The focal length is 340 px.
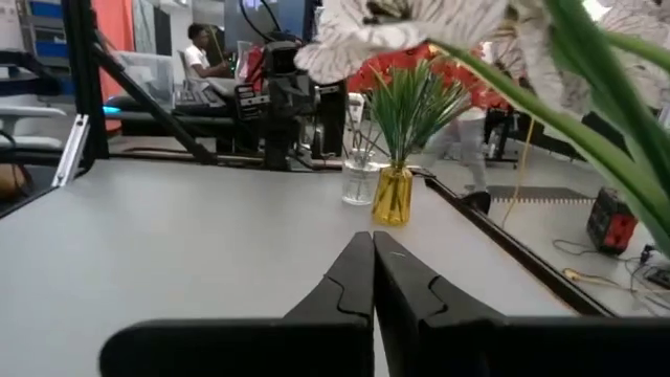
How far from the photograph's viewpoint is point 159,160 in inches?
28.38

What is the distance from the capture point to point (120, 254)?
39.5 centimetres

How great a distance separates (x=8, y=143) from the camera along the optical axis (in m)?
0.682

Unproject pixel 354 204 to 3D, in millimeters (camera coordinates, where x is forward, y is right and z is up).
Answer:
(615, 26, -26)

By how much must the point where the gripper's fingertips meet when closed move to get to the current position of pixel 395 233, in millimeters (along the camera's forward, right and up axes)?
(416, 75, -47)

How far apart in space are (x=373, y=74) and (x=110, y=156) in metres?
0.577

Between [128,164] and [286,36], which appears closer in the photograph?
[286,36]

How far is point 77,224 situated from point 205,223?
0.159 metres

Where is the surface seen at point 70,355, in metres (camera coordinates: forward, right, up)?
(0.267, -0.213, -0.131)

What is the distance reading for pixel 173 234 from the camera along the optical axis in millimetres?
448

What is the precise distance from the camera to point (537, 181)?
13.390 ft

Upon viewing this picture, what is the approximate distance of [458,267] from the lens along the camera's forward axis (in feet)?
1.490

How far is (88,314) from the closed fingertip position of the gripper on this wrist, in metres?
0.325

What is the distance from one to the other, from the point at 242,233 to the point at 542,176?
4683mm

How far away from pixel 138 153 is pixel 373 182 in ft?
1.675

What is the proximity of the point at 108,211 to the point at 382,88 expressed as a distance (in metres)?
0.450

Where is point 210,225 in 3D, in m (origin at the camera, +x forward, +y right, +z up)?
(0.480, -0.182, -0.050)

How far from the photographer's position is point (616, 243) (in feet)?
8.537

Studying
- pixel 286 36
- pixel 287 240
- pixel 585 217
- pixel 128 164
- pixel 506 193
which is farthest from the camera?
pixel 506 193

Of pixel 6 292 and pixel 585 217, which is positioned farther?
pixel 585 217

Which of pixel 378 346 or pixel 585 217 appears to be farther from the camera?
pixel 585 217

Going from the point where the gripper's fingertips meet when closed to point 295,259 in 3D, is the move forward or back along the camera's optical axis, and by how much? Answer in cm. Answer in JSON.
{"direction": "forward", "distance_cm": 32.0}

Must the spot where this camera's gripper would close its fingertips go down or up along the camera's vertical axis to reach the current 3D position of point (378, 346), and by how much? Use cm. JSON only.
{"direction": "down", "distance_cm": 12.4}

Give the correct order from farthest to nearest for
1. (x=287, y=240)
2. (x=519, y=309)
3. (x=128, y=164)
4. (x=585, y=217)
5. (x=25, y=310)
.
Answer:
(x=585, y=217) → (x=128, y=164) → (x=287, y=240) → (x=519, y=309) → (x=25, y=310)

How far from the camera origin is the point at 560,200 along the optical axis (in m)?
3.457

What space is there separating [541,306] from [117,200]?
60.4 centimetres

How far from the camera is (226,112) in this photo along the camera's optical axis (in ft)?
3.355
